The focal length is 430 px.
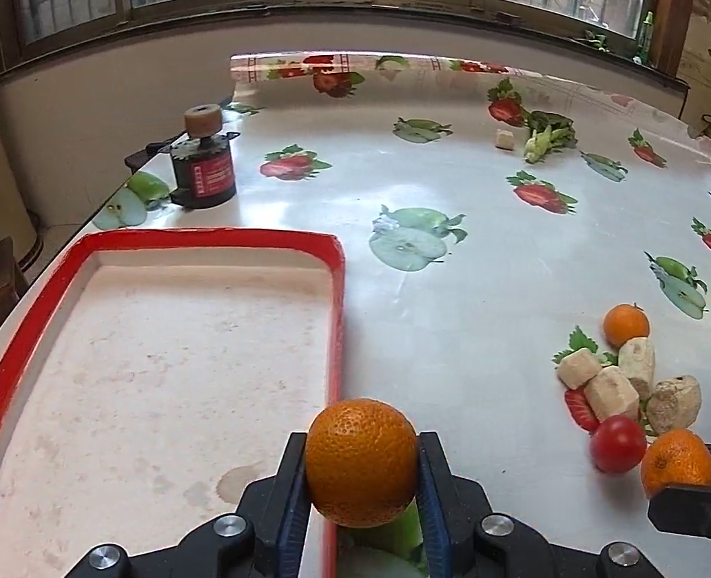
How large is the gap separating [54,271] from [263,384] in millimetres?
179

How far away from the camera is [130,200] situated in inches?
14.07

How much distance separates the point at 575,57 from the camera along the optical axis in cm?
110.2

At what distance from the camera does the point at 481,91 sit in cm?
58.8

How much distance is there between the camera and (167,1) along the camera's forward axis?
1.198 metres

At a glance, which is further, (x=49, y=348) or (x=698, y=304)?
(x=698, y=304)

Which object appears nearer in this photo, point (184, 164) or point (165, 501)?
point (165, 501)

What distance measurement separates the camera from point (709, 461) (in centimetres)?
10.8

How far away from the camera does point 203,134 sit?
0.340 metres

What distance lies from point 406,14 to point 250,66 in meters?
0.874

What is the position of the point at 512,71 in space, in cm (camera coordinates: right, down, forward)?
(22.2, -32.0, 52.9)

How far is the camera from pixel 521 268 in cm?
31.9

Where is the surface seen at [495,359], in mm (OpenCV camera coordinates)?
(87, 43, 250)

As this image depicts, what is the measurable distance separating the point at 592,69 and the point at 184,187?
1361 mm

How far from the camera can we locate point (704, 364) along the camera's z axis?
0.812 ft

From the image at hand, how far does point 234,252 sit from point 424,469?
0.235 m

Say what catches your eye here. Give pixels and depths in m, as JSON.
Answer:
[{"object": "red label", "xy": [204, 176], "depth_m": 0.356}, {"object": "white oilcloth", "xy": [452, 365], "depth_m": 0.246}]

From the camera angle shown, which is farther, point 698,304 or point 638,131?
point 638,131
